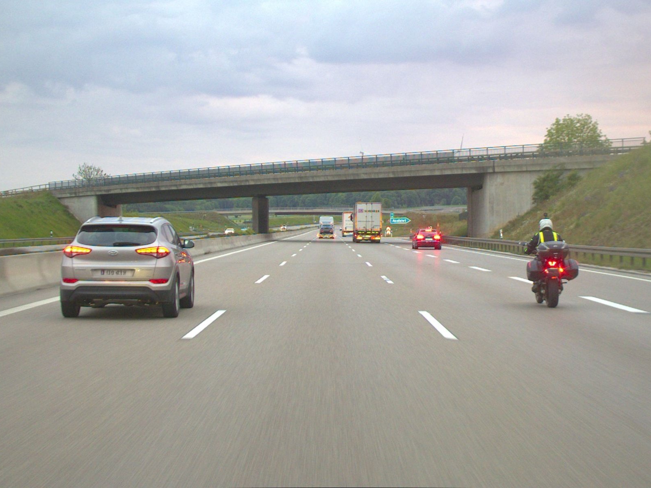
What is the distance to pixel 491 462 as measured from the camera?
9.41 meters

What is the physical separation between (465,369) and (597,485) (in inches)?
272

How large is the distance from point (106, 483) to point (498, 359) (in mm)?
8576

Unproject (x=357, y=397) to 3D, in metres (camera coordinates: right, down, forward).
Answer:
(0.29, 1.41, 12.93)

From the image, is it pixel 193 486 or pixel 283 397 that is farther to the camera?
pixel 283 397

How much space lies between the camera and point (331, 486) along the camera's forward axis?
8562mm

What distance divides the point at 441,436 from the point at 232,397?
300cm

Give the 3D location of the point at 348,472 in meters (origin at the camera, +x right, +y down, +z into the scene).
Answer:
(0.15, 1.47, 9.03)

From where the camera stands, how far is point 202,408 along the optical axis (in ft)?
39.6

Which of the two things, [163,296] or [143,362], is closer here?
[143,362]

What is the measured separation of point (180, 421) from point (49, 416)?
1.13 metres

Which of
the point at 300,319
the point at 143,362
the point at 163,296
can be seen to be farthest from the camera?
the point at 300,319

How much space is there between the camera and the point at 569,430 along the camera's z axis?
10.8 m

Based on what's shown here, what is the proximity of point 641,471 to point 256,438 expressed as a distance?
288cm

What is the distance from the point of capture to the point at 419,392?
13.3m

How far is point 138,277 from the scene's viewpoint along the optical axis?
19.8m

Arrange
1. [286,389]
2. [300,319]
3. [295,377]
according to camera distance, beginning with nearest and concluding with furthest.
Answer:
1. [286,389]
2. [295,377]
3. [300,319]

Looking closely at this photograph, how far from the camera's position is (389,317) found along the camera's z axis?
79.7 feet

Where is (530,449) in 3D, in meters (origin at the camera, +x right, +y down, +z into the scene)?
(1.45, 1.45, 9.89)

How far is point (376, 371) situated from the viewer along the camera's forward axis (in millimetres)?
15080

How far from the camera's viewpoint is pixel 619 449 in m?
9.93

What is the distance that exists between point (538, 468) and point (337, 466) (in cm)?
132

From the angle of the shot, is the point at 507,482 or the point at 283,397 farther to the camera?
the point at 283,397
